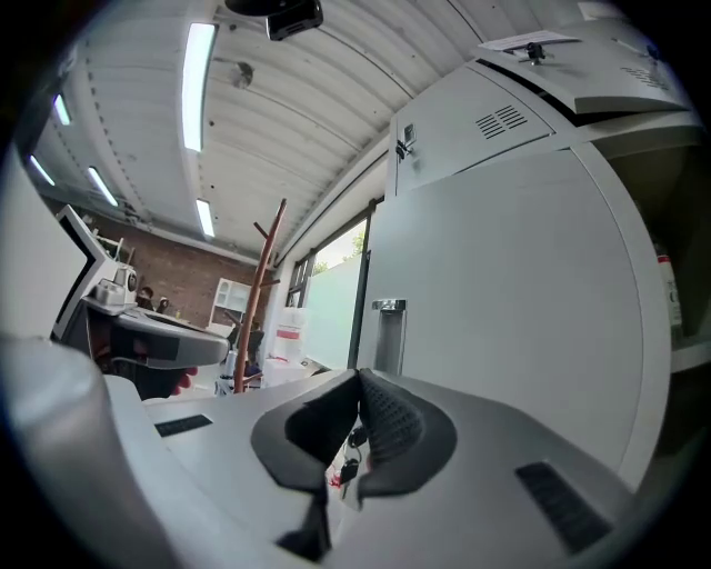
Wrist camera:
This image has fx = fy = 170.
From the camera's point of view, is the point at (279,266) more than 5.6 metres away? nope
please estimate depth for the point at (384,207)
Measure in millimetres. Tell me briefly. The distance from the camera to the point at (384,207) is 223 millimetres.
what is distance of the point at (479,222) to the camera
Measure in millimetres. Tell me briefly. From the viewpoint of this photo, the point at (479,222) is 131 millimetres away.
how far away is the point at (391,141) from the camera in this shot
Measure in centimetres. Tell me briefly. The z-distance from the camera to the point at (391,141) is 36.7 centimetres.
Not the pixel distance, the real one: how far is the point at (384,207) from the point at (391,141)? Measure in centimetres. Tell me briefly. The point at (391,141) lies at a distance from the point at (384,207) of about 31.8 centimetres.
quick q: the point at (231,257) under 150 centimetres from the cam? nope
